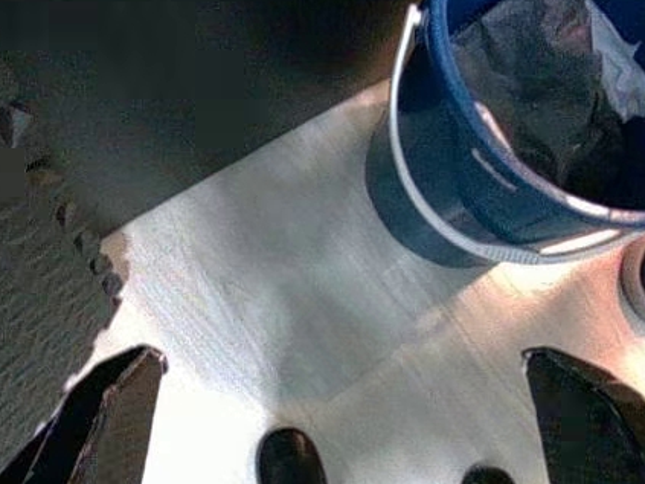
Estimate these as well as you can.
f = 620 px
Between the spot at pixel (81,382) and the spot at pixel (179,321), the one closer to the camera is the spot at pixel (81,382).
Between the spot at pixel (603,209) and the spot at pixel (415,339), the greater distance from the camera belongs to the spot at pixel (415,339).
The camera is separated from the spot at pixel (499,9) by 59.4 cm.
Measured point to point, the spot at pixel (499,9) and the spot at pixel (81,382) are 58.7 cm apart.
